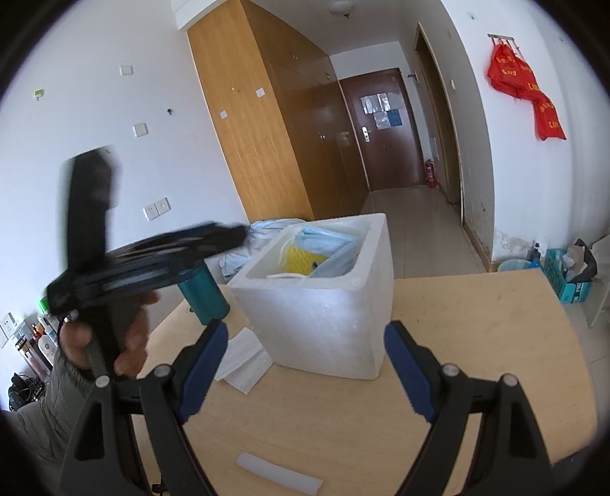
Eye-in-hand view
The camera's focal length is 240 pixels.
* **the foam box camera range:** 23.2 cm
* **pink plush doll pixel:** No pink plush doll visible
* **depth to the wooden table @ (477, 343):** 25.2 cm
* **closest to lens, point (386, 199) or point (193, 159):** Point (193, 159)
